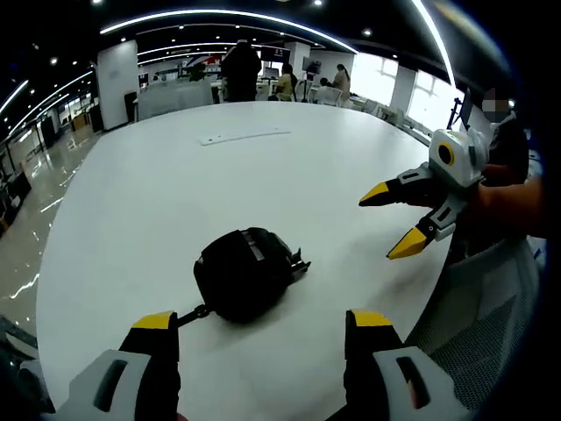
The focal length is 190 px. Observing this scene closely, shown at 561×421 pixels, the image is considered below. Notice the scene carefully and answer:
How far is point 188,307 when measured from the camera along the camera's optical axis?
0.174 m

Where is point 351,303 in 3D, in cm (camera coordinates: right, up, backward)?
(9.4, -9.5, -19.0)

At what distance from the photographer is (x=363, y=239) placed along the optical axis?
0.260 meters

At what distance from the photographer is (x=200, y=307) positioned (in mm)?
175

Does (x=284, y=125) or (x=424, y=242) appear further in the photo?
(x=284, y=125)

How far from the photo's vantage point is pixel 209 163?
1.233 ft

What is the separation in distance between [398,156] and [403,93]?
4950 millimetres

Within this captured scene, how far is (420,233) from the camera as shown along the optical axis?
0.522 ft

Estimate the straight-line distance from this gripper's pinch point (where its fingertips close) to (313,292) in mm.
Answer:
98

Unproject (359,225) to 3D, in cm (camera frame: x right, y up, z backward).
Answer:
(14.4, -0.5, -27.8)

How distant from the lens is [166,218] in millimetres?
258

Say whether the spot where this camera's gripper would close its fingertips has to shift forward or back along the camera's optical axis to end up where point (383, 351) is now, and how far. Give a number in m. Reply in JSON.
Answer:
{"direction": "back", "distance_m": 0.065}

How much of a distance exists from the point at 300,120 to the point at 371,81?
17.572 feet

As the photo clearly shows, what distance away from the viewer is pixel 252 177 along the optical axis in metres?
0.346

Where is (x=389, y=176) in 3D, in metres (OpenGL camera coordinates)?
(0.319, 0.124, -0.416)

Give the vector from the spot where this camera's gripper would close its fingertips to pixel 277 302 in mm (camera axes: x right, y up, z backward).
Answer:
(3, -28, -74)

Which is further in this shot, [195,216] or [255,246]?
[195,216]

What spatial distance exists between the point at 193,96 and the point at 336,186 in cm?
106.7

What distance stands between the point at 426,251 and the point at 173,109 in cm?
132.5

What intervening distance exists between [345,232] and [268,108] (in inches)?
31.82

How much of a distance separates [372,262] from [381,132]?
2.903ft

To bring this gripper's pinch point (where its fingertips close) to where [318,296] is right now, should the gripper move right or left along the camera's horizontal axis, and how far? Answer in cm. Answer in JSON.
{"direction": "right", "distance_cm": 5.1}

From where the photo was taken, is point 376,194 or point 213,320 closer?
point 213,320

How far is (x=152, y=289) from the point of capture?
18.0 cm

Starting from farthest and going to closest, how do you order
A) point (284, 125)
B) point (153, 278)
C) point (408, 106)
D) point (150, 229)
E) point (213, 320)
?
1. point (408, 106)
2. point (284, 125)
3. point (150, 229)
4. point (153, 278)
5. point (213, 320)

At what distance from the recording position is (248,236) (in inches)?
5.78

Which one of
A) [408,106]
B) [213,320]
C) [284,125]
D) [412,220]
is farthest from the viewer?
[408,106]
